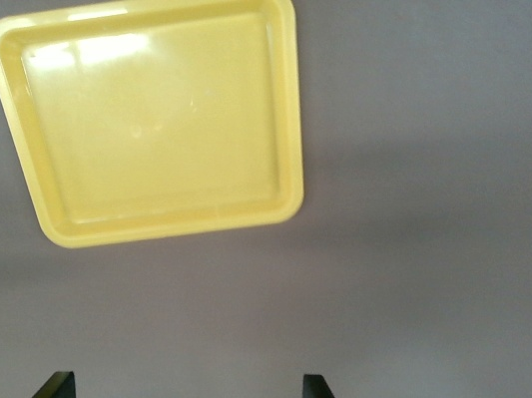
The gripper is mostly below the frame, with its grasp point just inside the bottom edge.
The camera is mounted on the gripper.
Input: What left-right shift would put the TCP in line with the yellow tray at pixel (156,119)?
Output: Left: 6.1 cm.
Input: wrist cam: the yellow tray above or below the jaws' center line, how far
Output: Up: 17.1 cm.
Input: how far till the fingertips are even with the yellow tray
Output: 32.7 cm.
